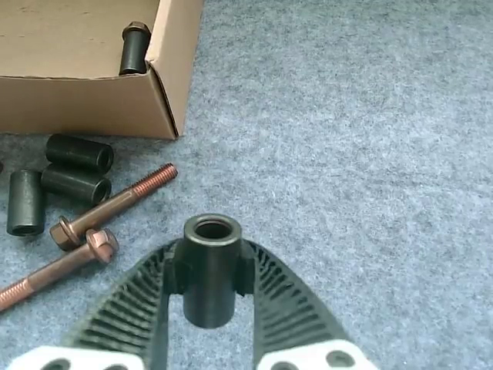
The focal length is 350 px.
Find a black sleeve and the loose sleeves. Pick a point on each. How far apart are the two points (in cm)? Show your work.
Black sleeve: at (209, 267), depth ≈ 10.9 cm
Loose sleeves: at (80, 153), depth ≈ 20.2 cm
Difference in the image plane ≈ 9.3 cm
Depth difference = 20.2 - 10.9 = 9.3 cm
Straight-line distance = √(difference in the image plane² + depth difference²) = √(9.3² + 9.3²) = 13.2 cm
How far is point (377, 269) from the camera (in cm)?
18.5
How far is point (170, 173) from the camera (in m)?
0.206
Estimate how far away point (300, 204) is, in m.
0.202
